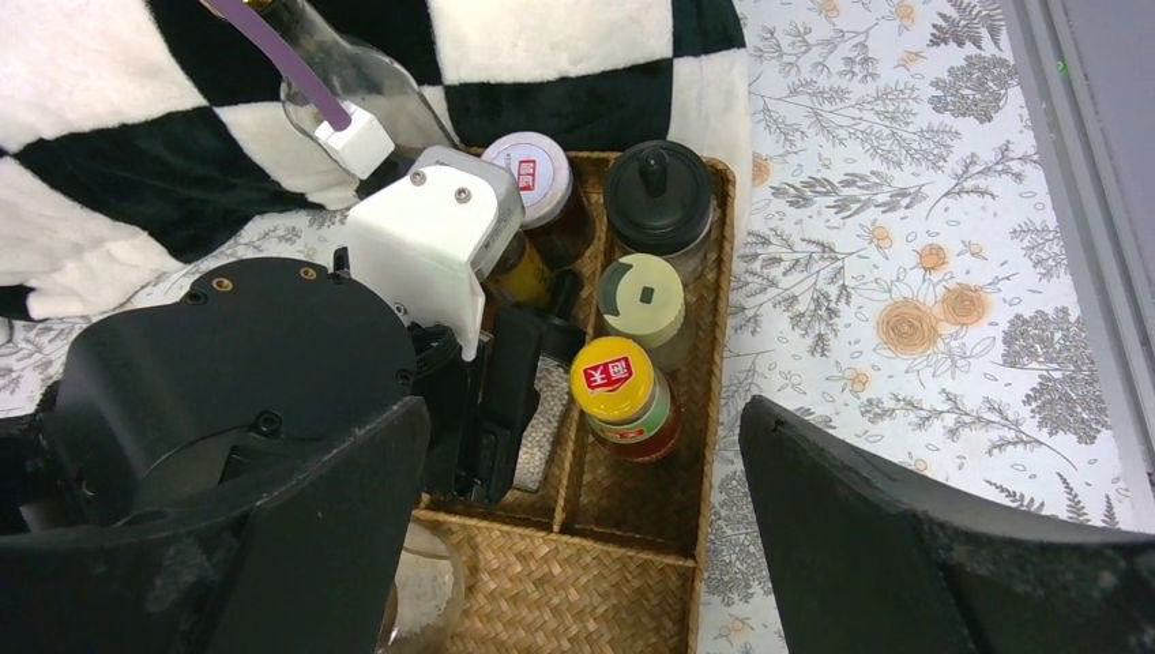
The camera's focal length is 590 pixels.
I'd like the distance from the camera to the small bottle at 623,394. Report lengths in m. Roughly 0.249 m from the viewpoint.
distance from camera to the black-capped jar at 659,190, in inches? I'd estimate 12.6 in.
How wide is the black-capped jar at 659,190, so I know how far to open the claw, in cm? Looks like 6.2 cm.
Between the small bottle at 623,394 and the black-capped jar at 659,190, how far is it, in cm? Somewhere around 12.9 cm.
